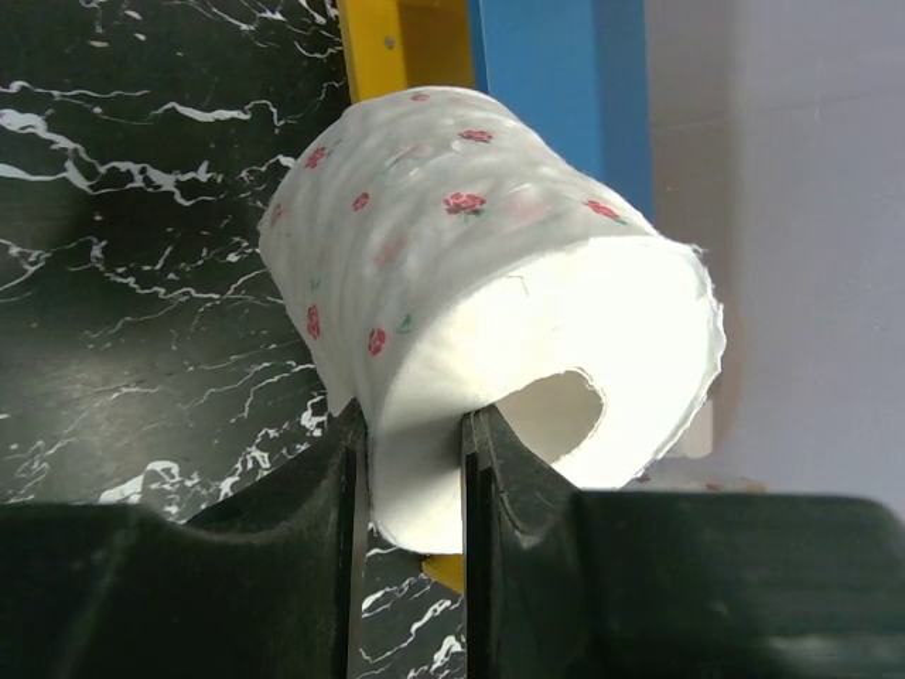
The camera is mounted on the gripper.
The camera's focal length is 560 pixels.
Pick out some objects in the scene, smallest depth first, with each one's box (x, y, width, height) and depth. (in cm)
1. yellow box: [338, 0, 136, 102], 43.6 cm
2. yellow box: [421, 555, 44, 39], 51.0 cm

